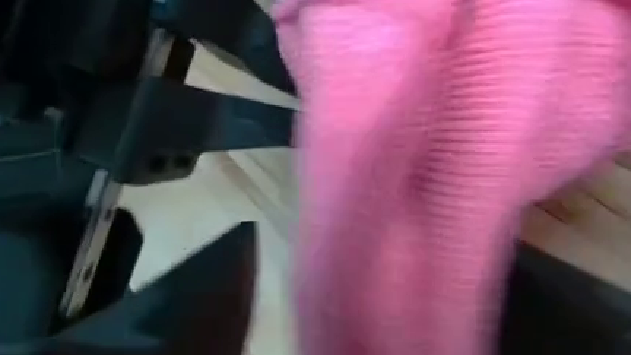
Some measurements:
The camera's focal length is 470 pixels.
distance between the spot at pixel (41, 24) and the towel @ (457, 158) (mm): 96
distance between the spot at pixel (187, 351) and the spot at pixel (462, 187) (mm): 54
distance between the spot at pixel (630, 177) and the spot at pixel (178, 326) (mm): 91
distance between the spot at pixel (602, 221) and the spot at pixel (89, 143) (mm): 122
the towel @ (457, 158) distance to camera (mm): 87
